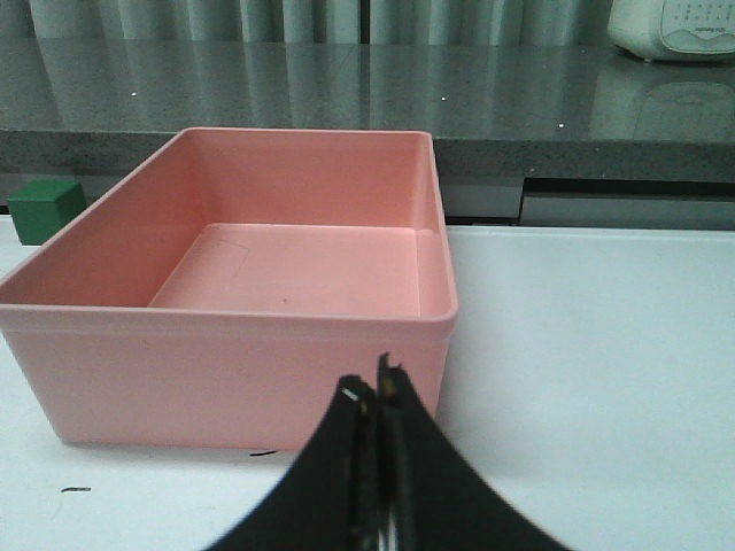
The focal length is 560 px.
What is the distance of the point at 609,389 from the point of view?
376mm

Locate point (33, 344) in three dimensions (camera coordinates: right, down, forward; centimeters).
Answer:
(-16.7, 4.2, 28.9)

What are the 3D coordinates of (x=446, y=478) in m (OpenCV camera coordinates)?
(0.011, 0.028, 0.075)

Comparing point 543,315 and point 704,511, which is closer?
point 704,511

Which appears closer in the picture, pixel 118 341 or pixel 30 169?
pixel 118 341

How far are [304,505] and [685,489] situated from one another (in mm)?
312

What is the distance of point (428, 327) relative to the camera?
27.0 centimetres

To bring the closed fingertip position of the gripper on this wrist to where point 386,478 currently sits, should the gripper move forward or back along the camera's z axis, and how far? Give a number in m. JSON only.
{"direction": "back", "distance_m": 0.024}

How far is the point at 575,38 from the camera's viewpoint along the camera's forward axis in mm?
1076

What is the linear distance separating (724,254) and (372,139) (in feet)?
1.152

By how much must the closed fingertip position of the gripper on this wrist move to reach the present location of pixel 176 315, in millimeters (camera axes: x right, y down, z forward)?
(-94, -6, 157)

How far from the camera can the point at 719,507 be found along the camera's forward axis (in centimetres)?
29.6

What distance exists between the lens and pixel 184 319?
0.902ft

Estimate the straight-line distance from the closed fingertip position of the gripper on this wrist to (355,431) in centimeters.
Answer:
2.9

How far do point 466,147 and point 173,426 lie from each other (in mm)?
378

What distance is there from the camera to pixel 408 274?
502mm

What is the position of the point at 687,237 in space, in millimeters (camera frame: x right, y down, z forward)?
(325, -25, 573)

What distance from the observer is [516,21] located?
1085 mm

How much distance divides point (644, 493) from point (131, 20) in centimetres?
116.9

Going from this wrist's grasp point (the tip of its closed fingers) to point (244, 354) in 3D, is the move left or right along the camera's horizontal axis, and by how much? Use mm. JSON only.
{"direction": "left", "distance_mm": 63}

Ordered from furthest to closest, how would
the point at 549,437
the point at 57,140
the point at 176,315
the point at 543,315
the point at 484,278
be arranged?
1. the point at 57,140
2. the point at 484,278
3. the point at 543,315
4. the point at 549,437
5. the point at 176,315

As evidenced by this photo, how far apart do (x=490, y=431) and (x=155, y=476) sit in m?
0.194

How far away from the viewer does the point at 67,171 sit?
0.589m

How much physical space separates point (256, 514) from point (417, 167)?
19.67 inches

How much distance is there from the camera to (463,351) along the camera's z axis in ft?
1.345

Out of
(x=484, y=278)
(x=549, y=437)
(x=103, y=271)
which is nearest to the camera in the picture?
(x=549, y=437)

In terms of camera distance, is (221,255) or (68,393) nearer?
(68,393)
